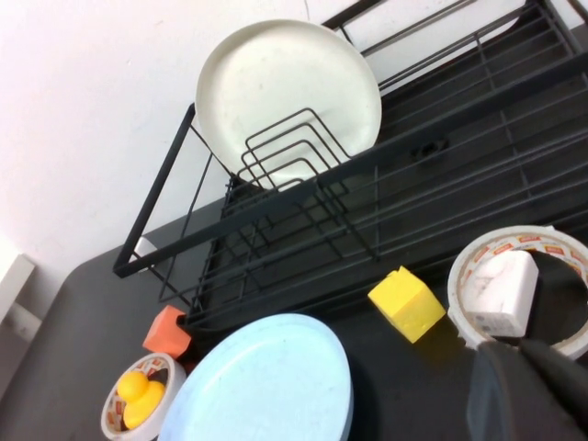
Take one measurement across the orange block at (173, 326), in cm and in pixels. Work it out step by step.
True size ≈ 4.5 cm
Edge pixels: (162, 352), (181, 311)
Apparent size = sqrt((181 - 162)^2 + (352 - 311)^2) = 45 px
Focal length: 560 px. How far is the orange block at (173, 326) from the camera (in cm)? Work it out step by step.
Depth = focal length * true size / apparent size = 560 * 4.5 / 45 = 56.0 cm
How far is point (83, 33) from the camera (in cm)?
68.1
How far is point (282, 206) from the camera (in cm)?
43.8
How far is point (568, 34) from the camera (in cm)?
54.9
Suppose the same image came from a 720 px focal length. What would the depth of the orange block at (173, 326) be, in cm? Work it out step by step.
Depth = focal length * true size / apparent size = 720 * 4.5 / 45 = 72.0 cm
